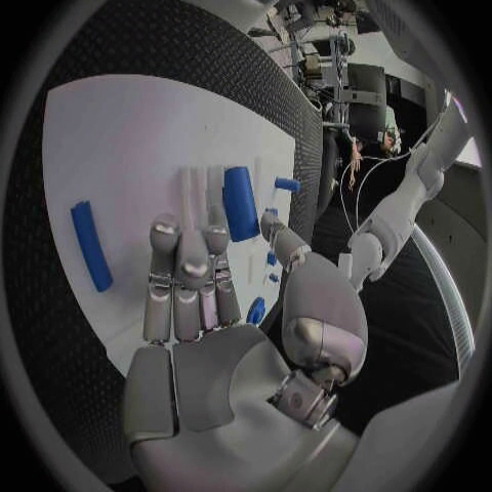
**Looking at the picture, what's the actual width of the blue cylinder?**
Roughly 29 mm.

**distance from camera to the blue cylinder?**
Roughly 131 mm.

